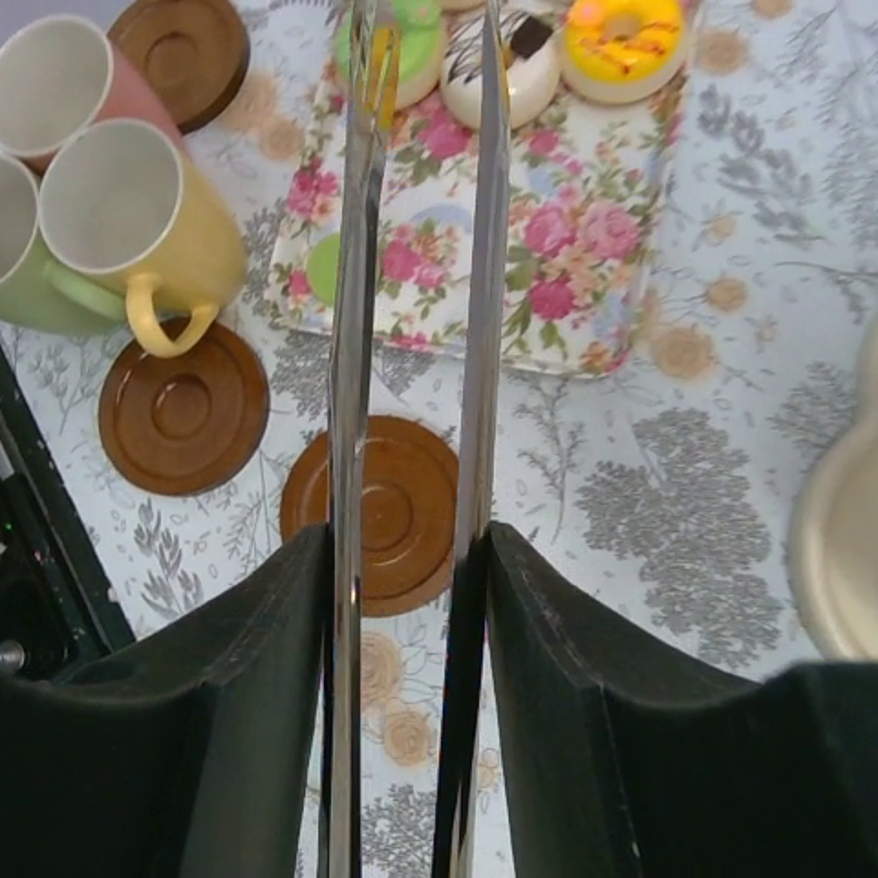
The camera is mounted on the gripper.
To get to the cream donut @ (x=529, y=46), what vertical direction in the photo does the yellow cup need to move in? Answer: up
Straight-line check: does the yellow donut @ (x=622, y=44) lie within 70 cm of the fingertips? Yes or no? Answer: yes
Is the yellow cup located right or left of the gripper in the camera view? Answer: left
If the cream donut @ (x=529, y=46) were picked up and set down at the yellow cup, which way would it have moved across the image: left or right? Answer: left
